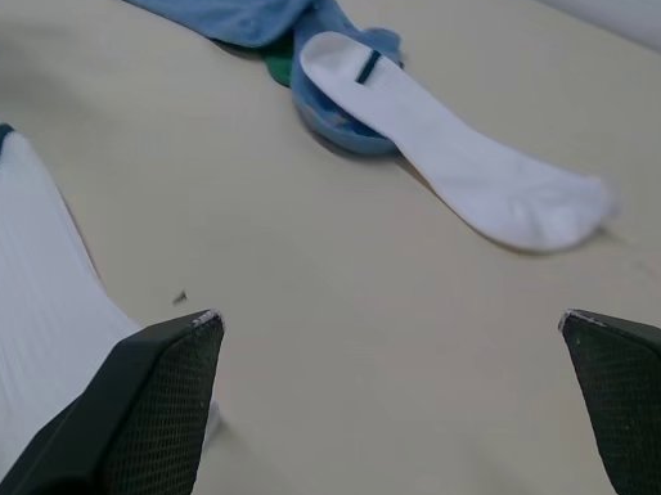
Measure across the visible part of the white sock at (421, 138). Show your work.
Real span ≈ 21.2 cm
Edges: (305, 71), (589, 234)
Span in pixels = sqrt((589 - 305)^2 + (234 - 71)^2) = 327 px
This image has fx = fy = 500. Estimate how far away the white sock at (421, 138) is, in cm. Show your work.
Depth = focal length * real span / span in pixels = 500 * 21.2 / 327 = 32.4 cm
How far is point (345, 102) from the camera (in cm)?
32.9
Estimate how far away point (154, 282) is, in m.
0.230
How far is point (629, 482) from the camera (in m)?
0.078
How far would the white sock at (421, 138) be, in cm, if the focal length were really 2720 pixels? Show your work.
Depth = focal length * real span / span in pixels = 2720 * 21.2 / 327 = 176.3 cm
